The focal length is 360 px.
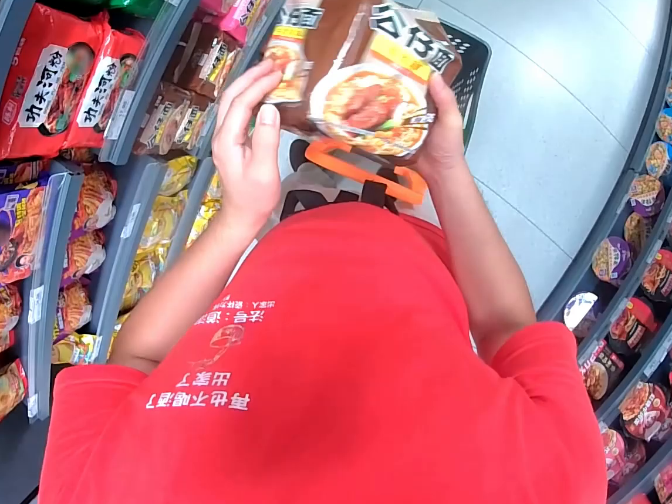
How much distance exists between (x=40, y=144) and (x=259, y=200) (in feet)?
1.42

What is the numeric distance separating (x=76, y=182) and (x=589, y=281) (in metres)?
1.66

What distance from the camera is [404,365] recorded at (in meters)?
0.24

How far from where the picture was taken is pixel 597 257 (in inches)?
46.00

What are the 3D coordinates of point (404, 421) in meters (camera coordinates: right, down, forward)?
(0.044, 0.100, 0.197)

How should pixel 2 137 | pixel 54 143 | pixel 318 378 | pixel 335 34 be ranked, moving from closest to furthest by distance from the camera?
pixel 318 378
pixel 335 34
pixel 2 137
pixel 54 143

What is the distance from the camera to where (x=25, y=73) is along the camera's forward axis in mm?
319

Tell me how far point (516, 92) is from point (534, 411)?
1.41m

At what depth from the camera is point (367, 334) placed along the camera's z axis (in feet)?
0.90

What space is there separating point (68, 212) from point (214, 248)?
411mm

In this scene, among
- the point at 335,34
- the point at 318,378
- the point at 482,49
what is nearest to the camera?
the point at 318,378

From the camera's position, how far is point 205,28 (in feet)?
2.42

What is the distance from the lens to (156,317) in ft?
1.15

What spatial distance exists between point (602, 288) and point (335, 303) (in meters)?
1.34

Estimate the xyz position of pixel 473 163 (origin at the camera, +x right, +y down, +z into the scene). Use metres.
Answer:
(0.542, -0.347, 1.313)

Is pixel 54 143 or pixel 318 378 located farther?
pixel 54 143

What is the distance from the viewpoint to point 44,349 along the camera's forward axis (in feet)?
2.06

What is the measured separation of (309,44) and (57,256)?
2.025 feet

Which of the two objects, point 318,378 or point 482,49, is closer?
point 318,378

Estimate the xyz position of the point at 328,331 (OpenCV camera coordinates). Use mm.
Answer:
(-5, 62, 280)

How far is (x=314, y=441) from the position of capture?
0.18m

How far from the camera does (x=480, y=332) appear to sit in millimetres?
433

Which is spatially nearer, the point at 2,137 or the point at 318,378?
the point at 318,378
